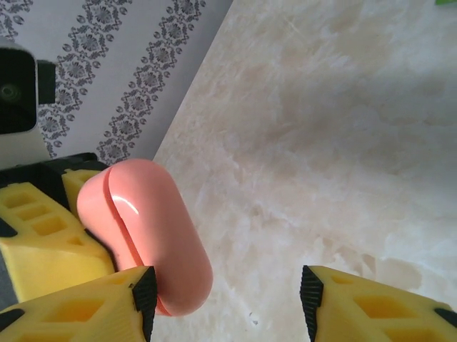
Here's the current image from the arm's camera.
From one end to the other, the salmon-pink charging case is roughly 0.058 m.
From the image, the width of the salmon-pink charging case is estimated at 0.032 m.
